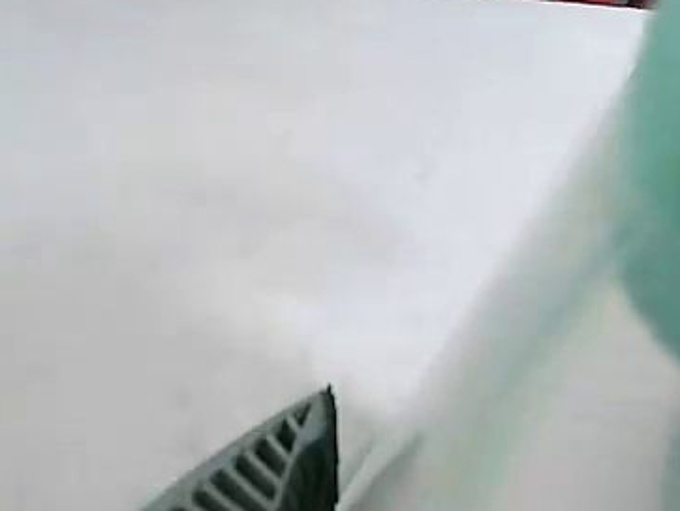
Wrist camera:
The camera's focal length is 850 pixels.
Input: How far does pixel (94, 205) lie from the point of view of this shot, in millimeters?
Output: 288 mm
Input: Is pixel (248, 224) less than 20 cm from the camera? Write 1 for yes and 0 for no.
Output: 0
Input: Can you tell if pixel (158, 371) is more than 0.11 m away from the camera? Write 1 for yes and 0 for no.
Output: 1
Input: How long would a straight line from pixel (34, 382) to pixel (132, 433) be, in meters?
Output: 0.032 m
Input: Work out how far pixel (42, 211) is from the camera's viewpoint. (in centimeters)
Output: 28.3 cm
